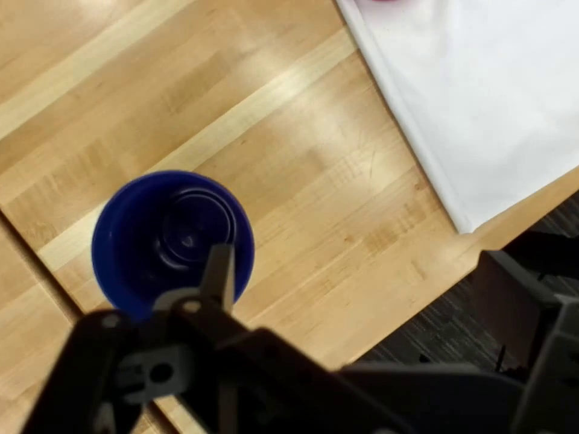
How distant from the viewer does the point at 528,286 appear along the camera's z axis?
0.133m

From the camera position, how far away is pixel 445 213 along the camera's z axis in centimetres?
47.2

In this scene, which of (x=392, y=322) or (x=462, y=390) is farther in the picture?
(x=392, y=322)

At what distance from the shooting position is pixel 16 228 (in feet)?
1.408

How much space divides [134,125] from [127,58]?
0.217 feet

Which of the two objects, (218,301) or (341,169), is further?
(341,169)

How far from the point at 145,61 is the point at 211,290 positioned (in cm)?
37.8

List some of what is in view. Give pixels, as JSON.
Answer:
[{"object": "blue cup", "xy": [167, 235]}]

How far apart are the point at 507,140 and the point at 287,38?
0.827 feet

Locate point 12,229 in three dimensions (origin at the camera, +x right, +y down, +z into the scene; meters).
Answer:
(-0.275, 0.012, 0.431)

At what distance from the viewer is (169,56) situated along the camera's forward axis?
43.8cm

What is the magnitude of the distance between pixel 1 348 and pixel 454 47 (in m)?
0.549

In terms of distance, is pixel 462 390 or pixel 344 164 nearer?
pixel 462 390

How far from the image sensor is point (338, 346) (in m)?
0.469

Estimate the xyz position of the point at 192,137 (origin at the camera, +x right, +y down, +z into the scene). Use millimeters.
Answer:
(-98, -80, 443)

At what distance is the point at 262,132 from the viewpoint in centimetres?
45.0

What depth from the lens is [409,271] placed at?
1.547 feet

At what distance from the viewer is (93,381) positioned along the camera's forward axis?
0.085 metres
